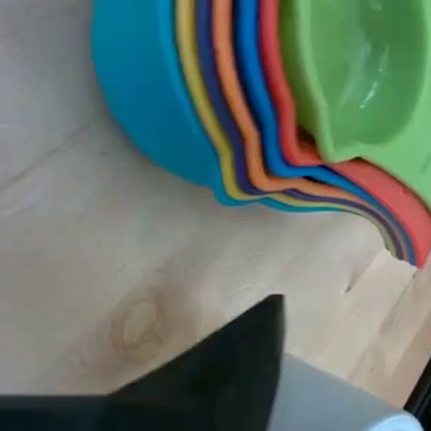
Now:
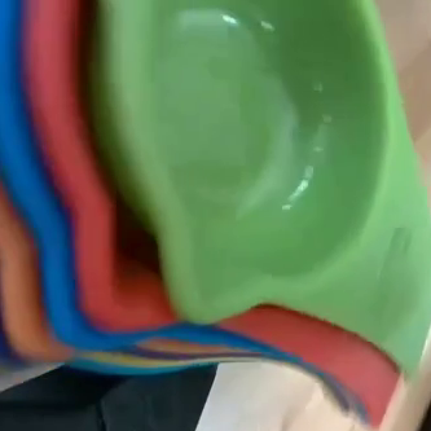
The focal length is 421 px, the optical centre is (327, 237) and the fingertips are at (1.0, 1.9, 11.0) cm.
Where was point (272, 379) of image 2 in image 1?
[345, 242]
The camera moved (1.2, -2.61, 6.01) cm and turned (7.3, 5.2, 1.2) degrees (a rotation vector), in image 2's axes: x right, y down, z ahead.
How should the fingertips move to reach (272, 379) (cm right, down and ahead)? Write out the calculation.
Match in image 1: (345, 242)
Lens distortion: small
Corrected for the turn = (345, 242) rotated by (-7.3, -5.2, -1.2) degrees = (307, 296)
Parallax in y = 296 - 379 = -83 px
Pixels from centre = 296 - 237 = 59 px
Depth = (focal length * move down - pixels from centre * move ahead) / parallax = (421 * (-2.61) - 59 * 6.01) / (-83) = (-1098.81 - 354.59) / (-83) = -1453.4 / (-83) = 17.5 cm
Right of the camera = (x - centre x) * depth / focal length = (272 - 327) * 17.5 / 421 = -2.3 cm
Down from the camera = (y - centre y) * depth / focal length = (379 - 237) * 17.5 / 421 = 5.9 cm
From the fingertips = (right, down, depth) - fingertips = (-2.3, 5.9, 17.5) - (1.0, 1.9, 11.0) = (-3.3, 4.0, 6.5) cm
If I closed now, would that point be between the fingertips? no
